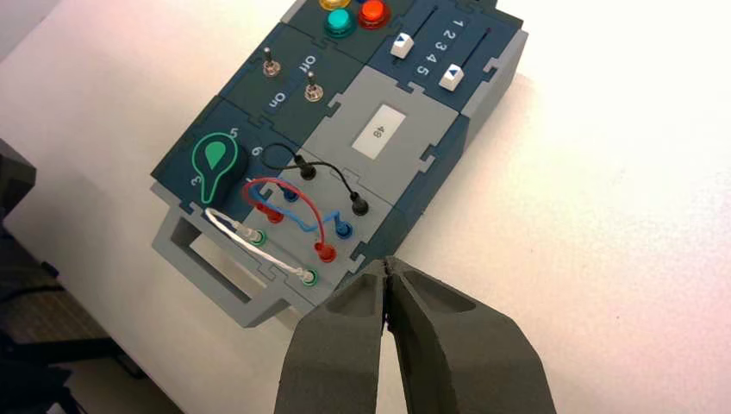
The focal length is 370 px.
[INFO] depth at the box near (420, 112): 31.6 centimeters.
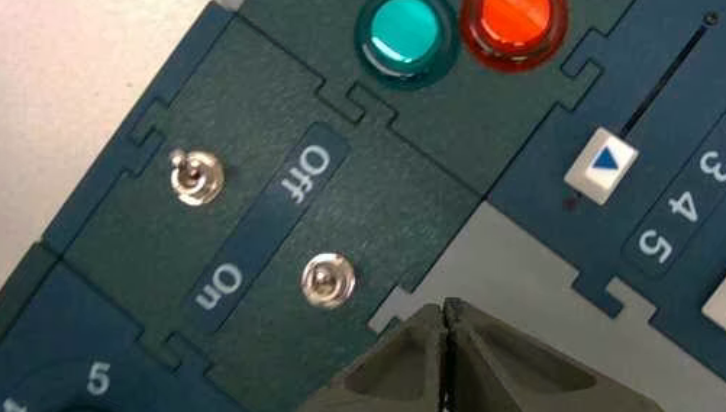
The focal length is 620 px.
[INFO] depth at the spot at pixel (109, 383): 20.6 centimeters.
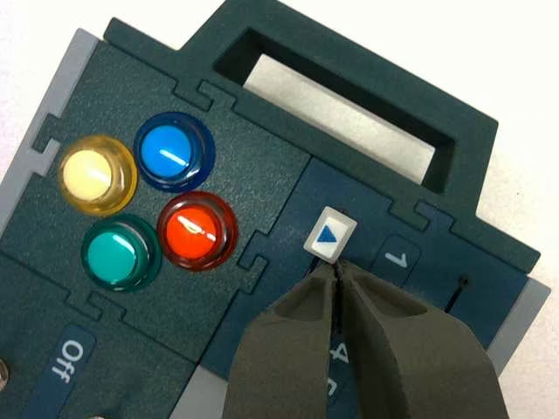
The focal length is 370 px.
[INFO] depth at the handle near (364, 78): 14.4 centimeters.
